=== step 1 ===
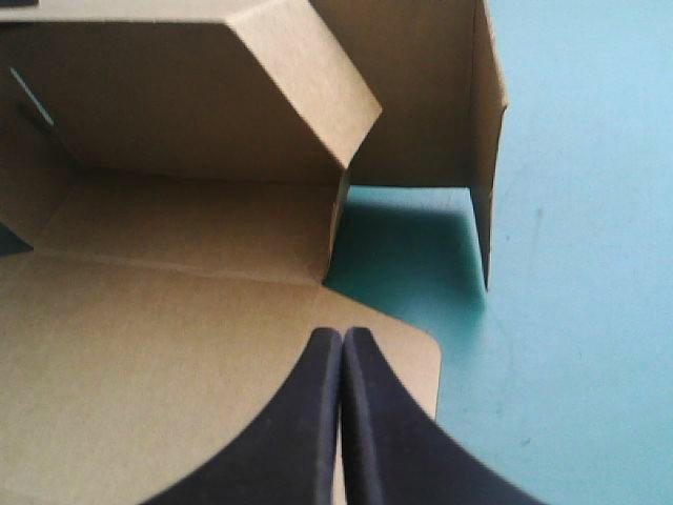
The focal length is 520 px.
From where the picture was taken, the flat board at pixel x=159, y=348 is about 15.5 inches away.
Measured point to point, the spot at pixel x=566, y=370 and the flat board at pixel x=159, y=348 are 11.4 inches apart.
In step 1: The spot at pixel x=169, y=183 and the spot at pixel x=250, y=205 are 3.6 inches apart.
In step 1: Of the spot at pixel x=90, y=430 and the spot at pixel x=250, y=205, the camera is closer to the spot at pixel x=90, y=430.
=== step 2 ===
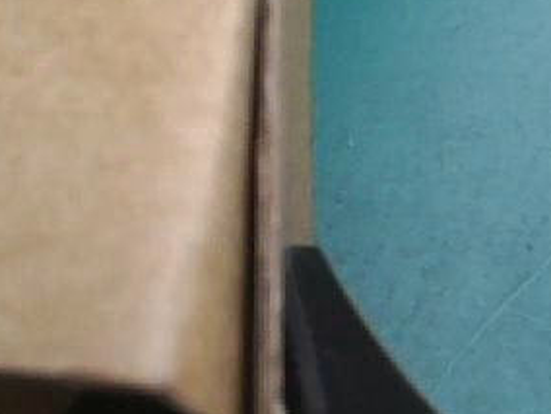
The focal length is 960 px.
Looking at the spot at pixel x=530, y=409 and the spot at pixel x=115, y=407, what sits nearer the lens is the spot at pixel x=115, y=407.
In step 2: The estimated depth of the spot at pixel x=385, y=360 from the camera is 3.8 inches.
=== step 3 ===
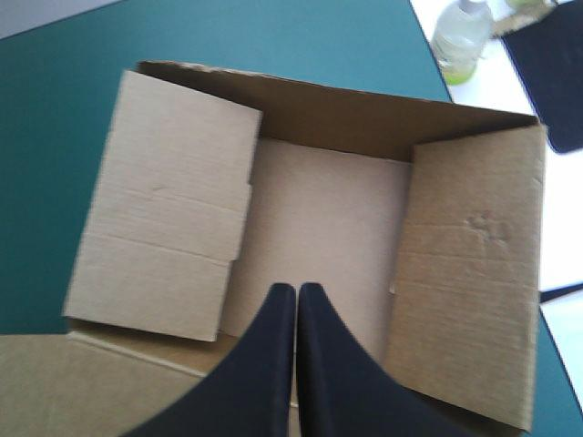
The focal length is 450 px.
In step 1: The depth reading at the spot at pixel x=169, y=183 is 20.0 inches.
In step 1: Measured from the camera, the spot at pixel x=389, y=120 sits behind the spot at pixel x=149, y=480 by 2.4 inches.
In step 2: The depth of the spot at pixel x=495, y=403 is 10.0 inches.
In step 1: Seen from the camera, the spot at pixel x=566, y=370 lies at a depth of 13.6 inches.
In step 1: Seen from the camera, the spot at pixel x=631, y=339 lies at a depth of 13.9 inches.
